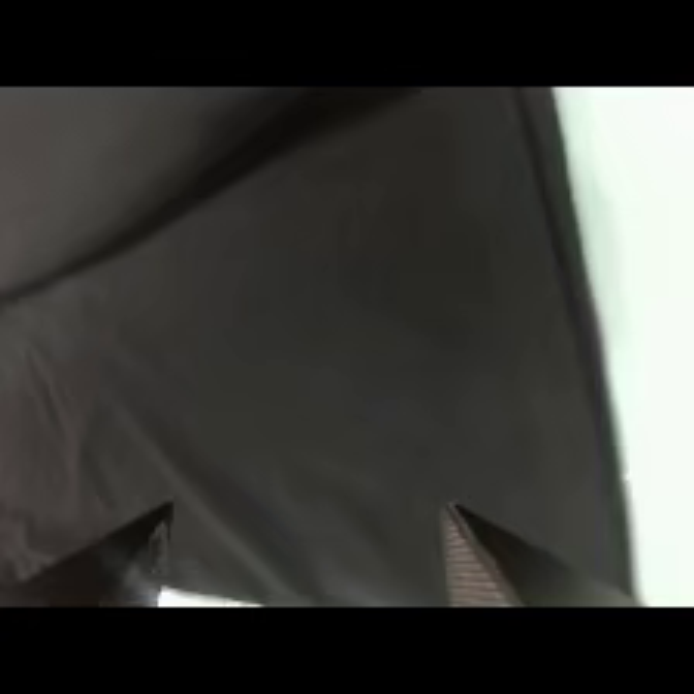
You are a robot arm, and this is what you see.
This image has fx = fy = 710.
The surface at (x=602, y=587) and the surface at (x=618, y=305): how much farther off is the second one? The offset in depth of the surface at (x=618, y=305) relative to the surface at (x=602, y=587) is 4.4 centimeters.
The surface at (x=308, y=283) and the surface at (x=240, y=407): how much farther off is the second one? The offset in depth of the surface at (x=240, y=407) relative to the surface at (x=308, y=283) is 4.2 centimeters.
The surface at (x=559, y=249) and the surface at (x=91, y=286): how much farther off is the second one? The offset in depth of the surface at (x=91, y=286) relative to the surface at (x=559, y=249) is 14.9 centimeters.
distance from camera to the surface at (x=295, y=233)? From where the picture was taken, the surface at (x=295, y=233) is about 25.6 centimeters away.
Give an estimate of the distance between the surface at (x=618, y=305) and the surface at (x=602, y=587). The vector from the surface at (x=618, y=305) to the surface at (x=602, y=587) has a length of 7.9 centimeters.
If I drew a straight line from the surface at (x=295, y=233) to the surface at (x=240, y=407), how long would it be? Measured in 3D, the distance from the surface at (x=295, y=233) to the surface at (x=240, y=407) is 8.3 centimeters.
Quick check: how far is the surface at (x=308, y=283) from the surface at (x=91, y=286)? The vector from the surface at (x=308, y=283) to the surface at (x=91, y=286) has a length of 13.2 centimeters.
